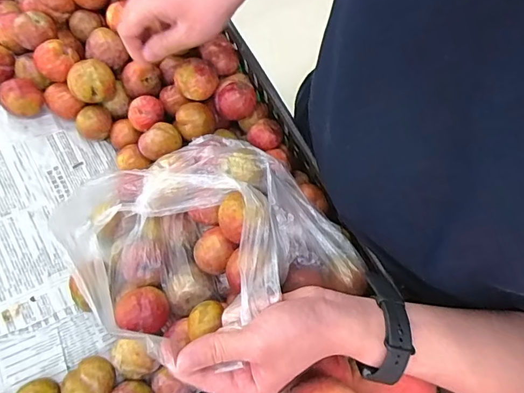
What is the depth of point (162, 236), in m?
0.335
